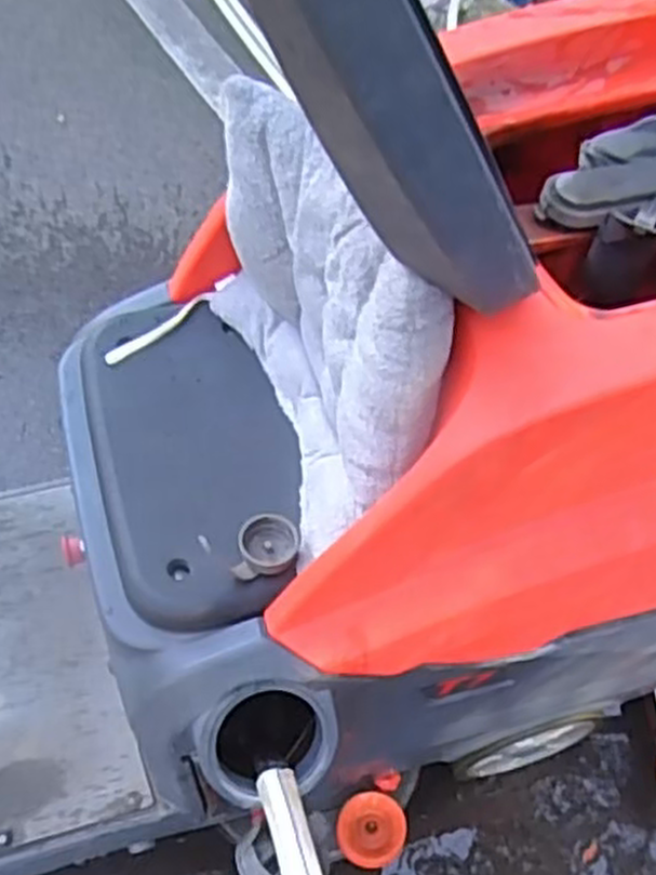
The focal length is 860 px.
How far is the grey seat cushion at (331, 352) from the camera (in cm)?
81.5
